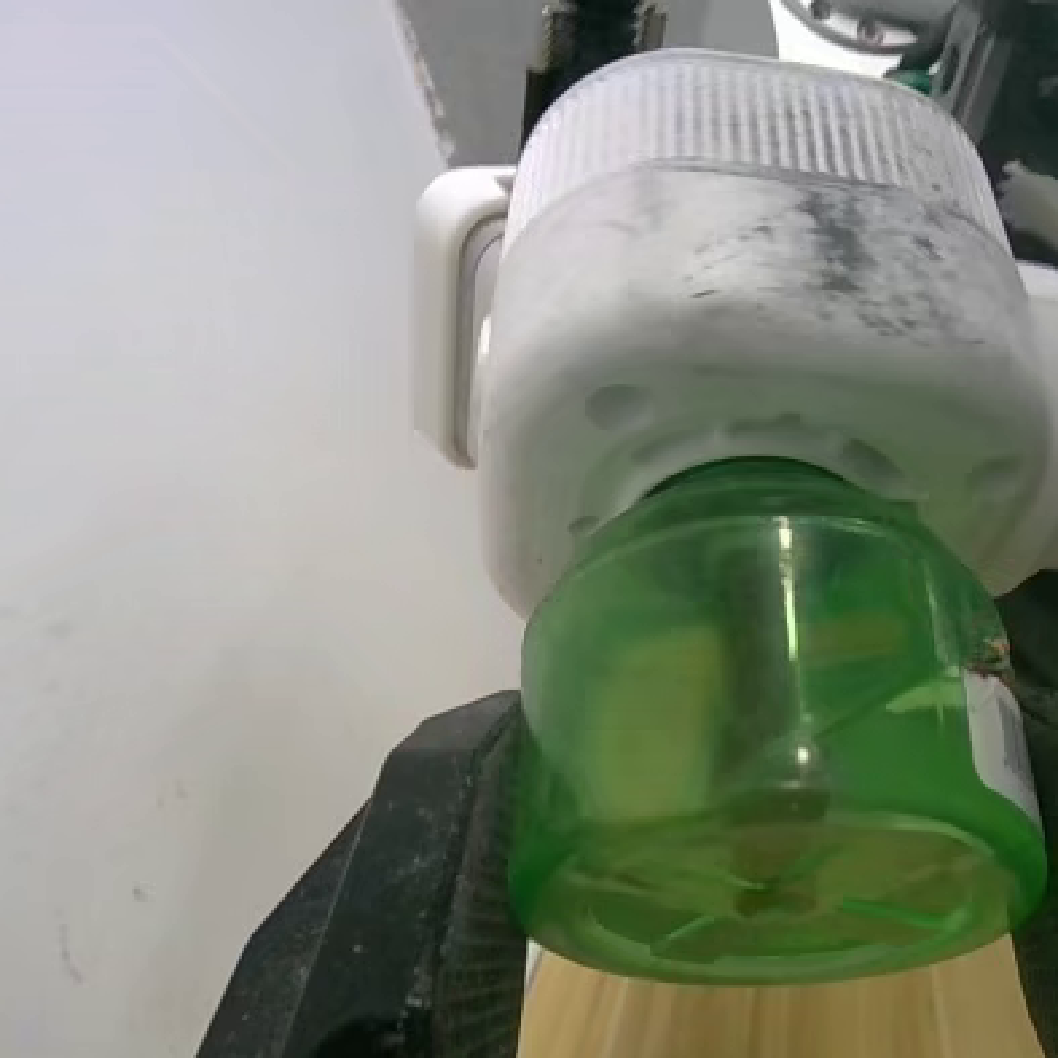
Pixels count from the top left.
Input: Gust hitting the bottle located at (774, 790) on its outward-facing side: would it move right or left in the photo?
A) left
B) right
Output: A
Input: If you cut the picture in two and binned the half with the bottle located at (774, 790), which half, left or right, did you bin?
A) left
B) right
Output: B
